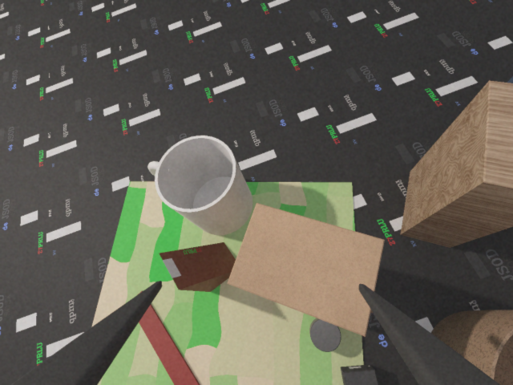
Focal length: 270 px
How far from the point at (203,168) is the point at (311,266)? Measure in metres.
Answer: 0.218
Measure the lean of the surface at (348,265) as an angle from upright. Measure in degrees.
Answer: 90
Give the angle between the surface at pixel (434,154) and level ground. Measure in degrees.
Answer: 90
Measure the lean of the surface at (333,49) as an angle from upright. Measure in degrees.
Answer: 90
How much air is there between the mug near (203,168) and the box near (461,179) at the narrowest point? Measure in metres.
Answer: 0.187
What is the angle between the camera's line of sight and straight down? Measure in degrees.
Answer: 23
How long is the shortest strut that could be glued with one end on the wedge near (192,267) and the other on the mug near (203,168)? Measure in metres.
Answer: 0.010
